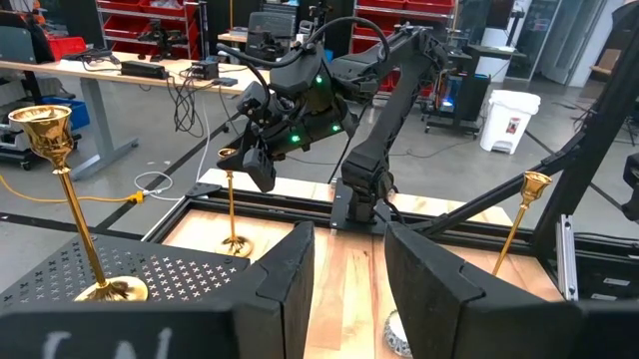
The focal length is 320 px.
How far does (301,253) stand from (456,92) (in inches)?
165.55

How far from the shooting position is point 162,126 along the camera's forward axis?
11.028ft

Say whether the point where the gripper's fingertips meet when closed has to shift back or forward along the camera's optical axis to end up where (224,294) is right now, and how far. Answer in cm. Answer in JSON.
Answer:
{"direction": "back", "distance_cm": 4.9}

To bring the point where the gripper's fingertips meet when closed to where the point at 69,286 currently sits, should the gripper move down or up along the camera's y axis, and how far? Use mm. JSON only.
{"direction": "down", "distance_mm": 88}

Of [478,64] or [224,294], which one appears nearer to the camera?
[224,294]

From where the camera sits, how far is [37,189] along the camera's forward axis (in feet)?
7.054

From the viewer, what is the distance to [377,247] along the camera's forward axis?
0.635 m

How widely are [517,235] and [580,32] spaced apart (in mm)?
6063

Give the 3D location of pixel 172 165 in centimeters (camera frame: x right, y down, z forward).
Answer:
(-123.1, -14.5, 264.2)

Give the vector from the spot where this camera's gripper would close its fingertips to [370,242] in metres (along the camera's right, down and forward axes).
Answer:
(0.087, 0.102, 0.539)

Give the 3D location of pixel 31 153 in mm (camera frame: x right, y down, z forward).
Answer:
(-2139, -218, 2351)

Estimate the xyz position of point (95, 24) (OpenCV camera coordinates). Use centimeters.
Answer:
(-325.4, -227.2, 458.3)

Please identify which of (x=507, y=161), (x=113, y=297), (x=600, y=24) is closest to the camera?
(x=113, y=297)

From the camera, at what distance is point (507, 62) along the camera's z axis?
12.280ft

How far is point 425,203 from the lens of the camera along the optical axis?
2.577ft

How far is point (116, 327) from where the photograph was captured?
34 mm

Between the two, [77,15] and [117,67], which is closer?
[117,67]

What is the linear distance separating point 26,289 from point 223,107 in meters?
3.490

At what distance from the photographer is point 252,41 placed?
2611 mm

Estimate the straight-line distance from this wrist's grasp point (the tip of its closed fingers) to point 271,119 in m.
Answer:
0.361

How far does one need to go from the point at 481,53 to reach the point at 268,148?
3.687 m

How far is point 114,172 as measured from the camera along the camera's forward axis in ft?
8.081

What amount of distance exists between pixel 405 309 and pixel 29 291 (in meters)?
0.396

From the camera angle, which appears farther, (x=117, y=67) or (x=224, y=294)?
(x=117, y=67)

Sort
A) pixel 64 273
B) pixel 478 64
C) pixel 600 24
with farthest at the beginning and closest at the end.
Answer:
pixel 600 24 > pixel 478 64 > pixel 64 273

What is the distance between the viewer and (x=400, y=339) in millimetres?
424

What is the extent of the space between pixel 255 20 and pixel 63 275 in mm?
3245
